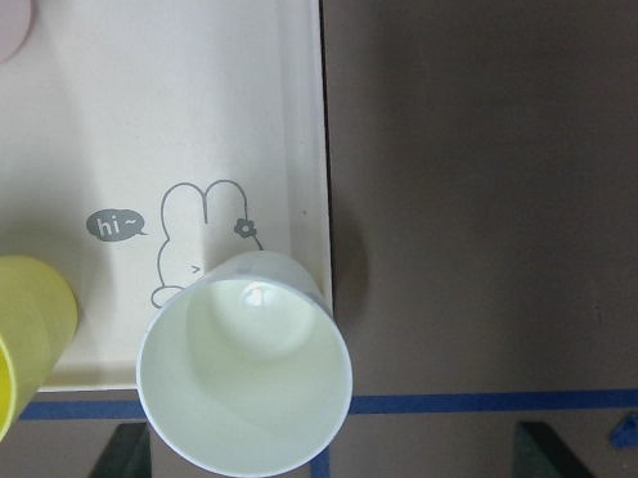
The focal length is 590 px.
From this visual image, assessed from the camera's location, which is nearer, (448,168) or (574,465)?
(574,465)

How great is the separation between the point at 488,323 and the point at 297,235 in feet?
0.33

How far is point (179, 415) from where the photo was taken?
223mm

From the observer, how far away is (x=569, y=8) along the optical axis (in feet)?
0.85

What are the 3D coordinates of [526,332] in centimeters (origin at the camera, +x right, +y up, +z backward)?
(9.9, -4.5, -29.2)

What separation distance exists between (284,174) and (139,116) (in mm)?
71

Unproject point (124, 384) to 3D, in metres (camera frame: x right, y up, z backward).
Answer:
(-0.095, -0.071, -0.288)

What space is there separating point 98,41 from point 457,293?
0.20 meters

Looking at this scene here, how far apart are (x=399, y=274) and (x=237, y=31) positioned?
0.440 feet

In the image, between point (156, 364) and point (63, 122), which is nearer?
point (156, 364)

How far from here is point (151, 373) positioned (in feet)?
0.70

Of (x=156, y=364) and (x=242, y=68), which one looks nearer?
(x=156, y=364)

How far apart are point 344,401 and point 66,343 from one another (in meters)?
0.14

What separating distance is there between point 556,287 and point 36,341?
23.1 cm

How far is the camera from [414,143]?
0.891ft

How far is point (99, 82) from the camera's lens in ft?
0.86

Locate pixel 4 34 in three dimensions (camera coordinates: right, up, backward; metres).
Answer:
(-0.132, 0.086, -0.241)

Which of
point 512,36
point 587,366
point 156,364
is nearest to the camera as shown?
point 156,364

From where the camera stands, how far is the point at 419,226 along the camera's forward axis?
0.28 meters

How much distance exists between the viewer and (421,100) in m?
0.27

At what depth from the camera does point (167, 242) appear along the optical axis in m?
0.28

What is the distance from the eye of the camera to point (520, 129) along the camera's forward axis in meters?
0.27

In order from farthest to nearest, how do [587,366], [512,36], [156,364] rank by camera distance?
[587,366]
[512,36]
[156,364]
